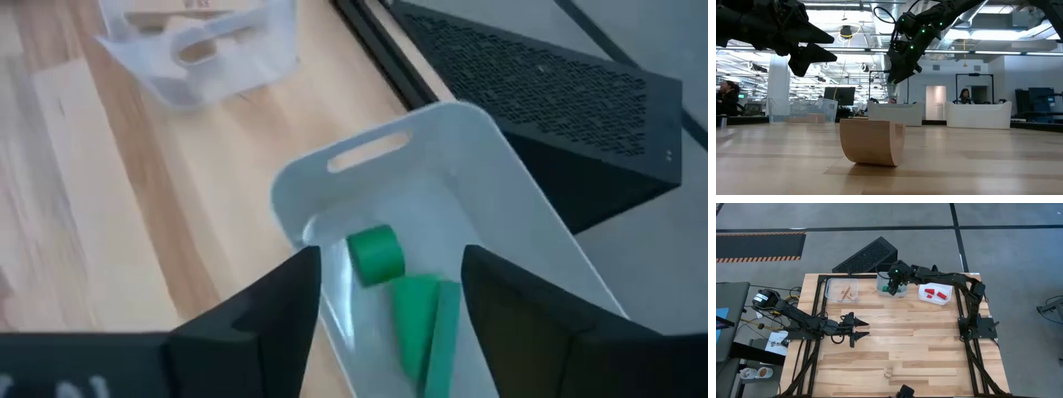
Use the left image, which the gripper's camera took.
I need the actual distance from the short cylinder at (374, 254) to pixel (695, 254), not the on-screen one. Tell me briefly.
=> Close to 131cm.
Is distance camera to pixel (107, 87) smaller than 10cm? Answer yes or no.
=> No
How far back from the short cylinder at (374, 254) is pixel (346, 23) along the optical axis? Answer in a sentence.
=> Pixel (346, 23) is 11cm farther back.
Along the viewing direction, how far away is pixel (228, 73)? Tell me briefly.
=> 28cm, roughly.
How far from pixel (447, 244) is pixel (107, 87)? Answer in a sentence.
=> The distance is about 31cm.
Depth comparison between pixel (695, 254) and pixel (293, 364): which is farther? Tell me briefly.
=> Probably pixel (695, 254).
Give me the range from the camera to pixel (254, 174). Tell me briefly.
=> 27cm from the camera.
